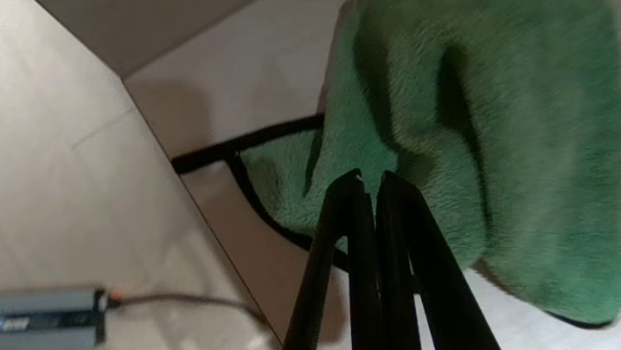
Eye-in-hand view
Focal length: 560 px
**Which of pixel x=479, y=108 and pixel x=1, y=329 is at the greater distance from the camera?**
pixel x=1, y=329

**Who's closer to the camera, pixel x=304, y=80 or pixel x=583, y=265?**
pixel x=583, y=265

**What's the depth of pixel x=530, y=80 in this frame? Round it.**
21 cm

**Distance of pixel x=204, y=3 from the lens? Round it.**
26 cm

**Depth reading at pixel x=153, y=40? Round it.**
26 cm

